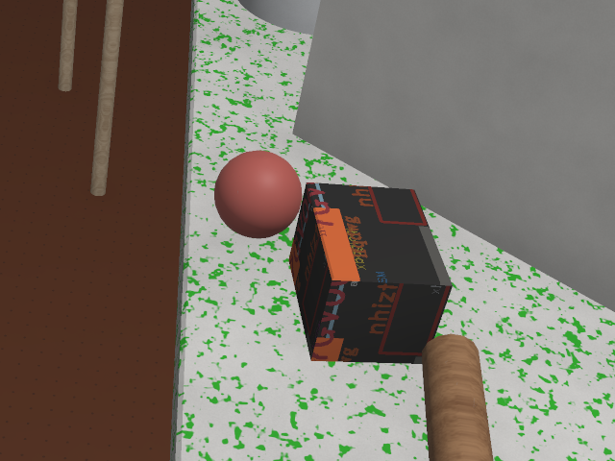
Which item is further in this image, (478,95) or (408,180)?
(408,180)

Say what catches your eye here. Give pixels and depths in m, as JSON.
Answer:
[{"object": "box", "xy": [366, 274], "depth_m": 0.447}]

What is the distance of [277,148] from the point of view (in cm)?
60.2

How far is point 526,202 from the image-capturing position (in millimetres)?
544

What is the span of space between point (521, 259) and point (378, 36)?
0.450ft

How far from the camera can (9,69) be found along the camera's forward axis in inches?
91.59

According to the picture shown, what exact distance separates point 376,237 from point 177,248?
1499 mm

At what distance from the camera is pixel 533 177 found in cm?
53.5

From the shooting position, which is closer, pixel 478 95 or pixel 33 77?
pixel 478 95

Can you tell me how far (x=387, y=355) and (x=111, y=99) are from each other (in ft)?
4.956

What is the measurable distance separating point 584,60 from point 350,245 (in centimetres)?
14.2

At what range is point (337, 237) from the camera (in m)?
0.464

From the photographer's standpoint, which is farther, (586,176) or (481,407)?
(586,176)

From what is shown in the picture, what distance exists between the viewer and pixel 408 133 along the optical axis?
56.9 centimetres

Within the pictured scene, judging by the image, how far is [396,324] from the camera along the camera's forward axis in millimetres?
462

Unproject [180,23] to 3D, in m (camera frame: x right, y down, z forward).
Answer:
(-0.313, -0.509, 2.651)

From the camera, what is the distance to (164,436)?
62.43 inches

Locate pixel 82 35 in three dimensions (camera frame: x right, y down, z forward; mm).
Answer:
(-525, -455, 2511)
